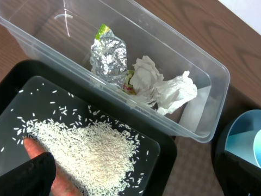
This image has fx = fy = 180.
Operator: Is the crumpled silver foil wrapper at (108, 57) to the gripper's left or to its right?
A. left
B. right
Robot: A
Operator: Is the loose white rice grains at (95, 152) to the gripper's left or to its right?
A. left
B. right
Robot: A
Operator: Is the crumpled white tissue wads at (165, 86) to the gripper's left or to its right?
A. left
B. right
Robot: B
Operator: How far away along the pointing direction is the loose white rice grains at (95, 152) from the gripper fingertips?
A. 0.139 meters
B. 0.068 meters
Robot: A
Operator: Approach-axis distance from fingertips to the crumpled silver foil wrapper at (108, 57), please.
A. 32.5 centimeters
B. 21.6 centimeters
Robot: B
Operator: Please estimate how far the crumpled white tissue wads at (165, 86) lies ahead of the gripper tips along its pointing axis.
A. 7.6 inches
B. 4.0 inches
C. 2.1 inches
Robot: A
